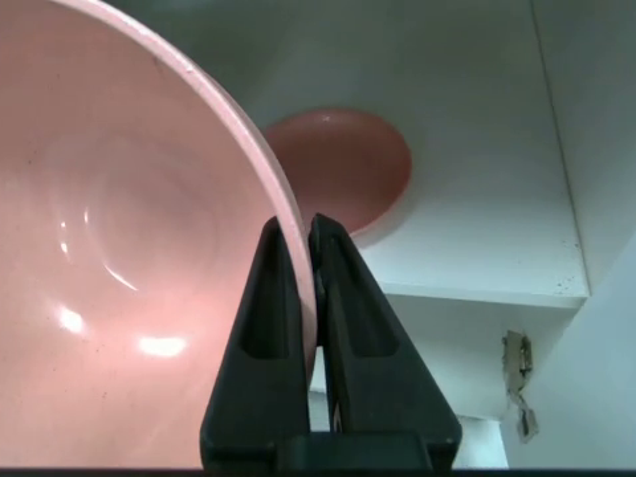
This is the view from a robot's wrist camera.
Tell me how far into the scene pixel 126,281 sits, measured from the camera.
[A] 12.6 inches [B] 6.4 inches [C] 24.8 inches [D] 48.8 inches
[B]
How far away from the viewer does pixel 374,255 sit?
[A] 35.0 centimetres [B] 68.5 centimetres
[A]
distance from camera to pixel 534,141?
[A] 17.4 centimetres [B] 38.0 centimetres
[B]
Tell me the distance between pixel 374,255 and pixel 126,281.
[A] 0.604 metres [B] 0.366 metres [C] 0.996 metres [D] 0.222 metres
[D]
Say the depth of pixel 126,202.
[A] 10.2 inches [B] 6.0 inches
[B]
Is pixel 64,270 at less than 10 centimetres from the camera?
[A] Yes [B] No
[B]
